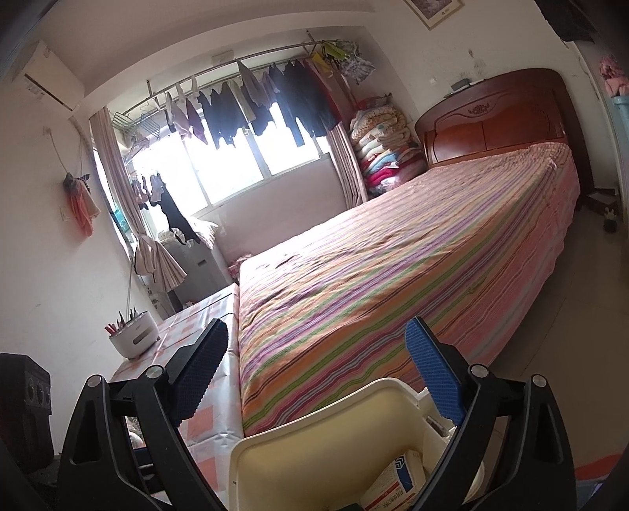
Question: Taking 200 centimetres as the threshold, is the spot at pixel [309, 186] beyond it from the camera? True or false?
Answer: true

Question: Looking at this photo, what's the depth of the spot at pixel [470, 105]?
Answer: 139.4 centimetres

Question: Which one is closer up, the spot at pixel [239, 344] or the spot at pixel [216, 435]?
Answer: the spot at pixel [216, 435]

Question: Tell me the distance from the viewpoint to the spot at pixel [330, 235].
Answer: 111.5 centimetres

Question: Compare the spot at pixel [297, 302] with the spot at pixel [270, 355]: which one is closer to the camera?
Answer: the spot at pixel [270, 355]

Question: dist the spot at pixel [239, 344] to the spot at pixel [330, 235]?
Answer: 70.8 centimetres

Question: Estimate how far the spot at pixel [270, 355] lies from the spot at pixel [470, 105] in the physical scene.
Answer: 220.9 centimetres

